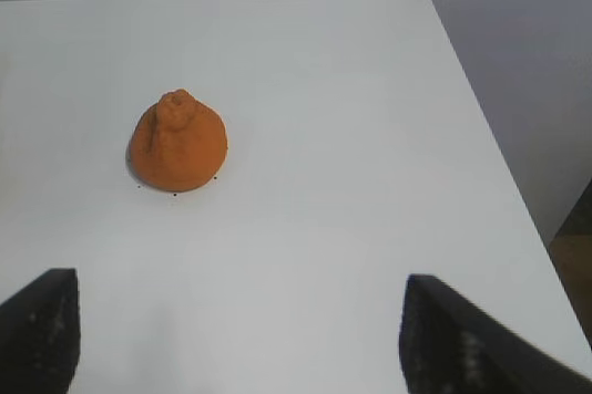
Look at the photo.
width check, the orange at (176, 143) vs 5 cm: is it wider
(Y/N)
Y
